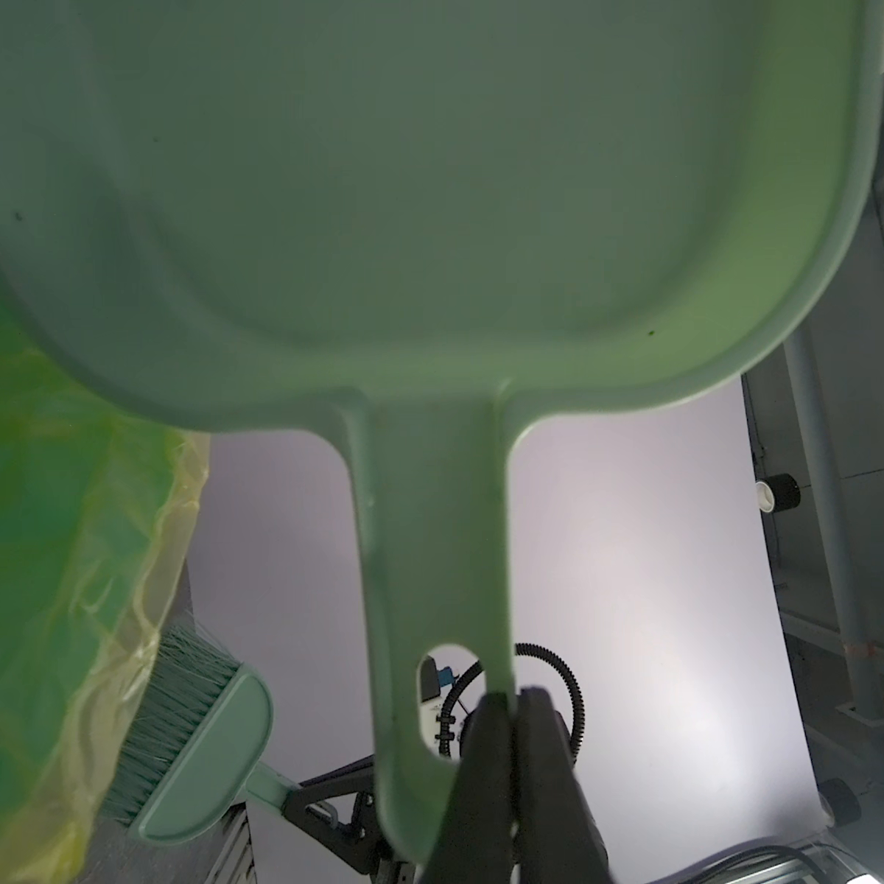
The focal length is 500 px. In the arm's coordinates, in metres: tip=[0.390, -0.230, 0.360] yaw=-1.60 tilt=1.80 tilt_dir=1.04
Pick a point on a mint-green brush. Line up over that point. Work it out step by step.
Mint-green brush: pixel (191, 768)
Where the gripper would land: (8, 882)
Error right in the picture ≈ -0.073 m (as if seen from straight overhead; perspective puts the point's pixel right of the landing spot)
Error up in the picture ≈ 0.336 m
Picture right, in the arm's axes = (cos(yaw), sin(yaw)) = (cos(-1.60), sin(-1.60)) = (-0.029, -1.000)
Picture up, in the arm's axes = (-sin(yaw), cos(yaw)) = (1.000, -0.029)
Move = error right × picture right + error up × picture up = -0.073 × (-0.029, -1.000) + 0.336 × (1.000, -0.029) = (0.338, 0.063) m
Target = tip + move = (0.390, -0.230) + (0.338, 0.063) = (0.728, -0.167) m
Length of the move = √(0.338² + 0.063²) = 0.344 m
Lined up already (within 0.02 m)? 0.344 ≥ 0.02, so no
